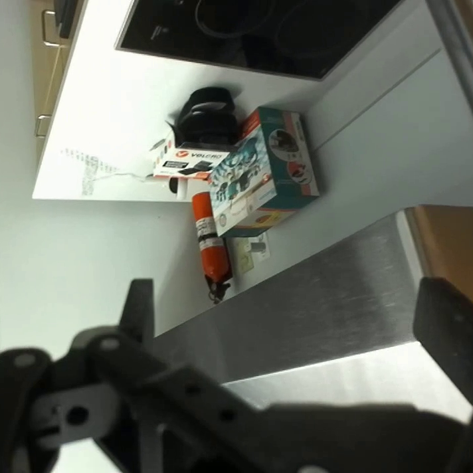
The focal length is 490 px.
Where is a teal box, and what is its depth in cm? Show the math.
Location: (262, 188)
Endpoints: (246, 120), (271, 225)
Size in pixels = sqrt((271 - 246)^2 + (225 - 120)^2) = 108 px
Physical size ≈ 29.0 cm
Distance from the camera = focal length * physical size / size in pixels = 490 * 29.0 / 108 = 131.6 cm
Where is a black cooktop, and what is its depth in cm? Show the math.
Location: (289, 35)
Endpoints: (121, 36), (364, 36)
Size in pixels = 364 - 121 = 243 px
Physical size ≈ 51.1 cm
Distance from the camera = focal length * physical size / size in pixels = 490 * 51.1 / 243 = 103.0 cm
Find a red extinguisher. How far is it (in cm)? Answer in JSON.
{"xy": [212, 248], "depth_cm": 167.8}
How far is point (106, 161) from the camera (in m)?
1.415
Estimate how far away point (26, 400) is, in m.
0.096
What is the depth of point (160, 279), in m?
1.693
